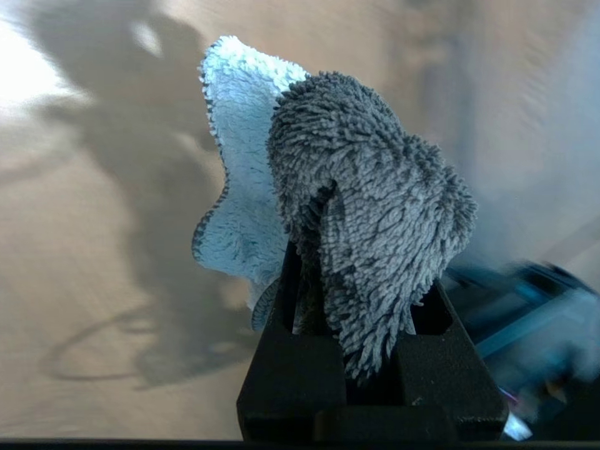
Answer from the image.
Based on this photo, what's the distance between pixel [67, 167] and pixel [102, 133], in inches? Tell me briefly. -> As the crow flies, pixel [67, 167] to pixel [102, 133] is 2.0 inches.
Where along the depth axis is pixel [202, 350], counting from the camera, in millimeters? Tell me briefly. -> Relative to the camera, pixel [202, 350] sits at a depth of 622 millimeters.
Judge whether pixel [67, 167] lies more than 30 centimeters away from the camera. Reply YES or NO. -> YES
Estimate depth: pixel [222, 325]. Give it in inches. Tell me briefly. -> In camera coordinates, pixel [222, 325] has a depth of 24.4 inches.
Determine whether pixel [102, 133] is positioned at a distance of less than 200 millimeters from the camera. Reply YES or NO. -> NO
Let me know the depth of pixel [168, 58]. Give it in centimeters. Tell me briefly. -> The range from the camera to pixel [168, 58] is 43.8 centimeters.
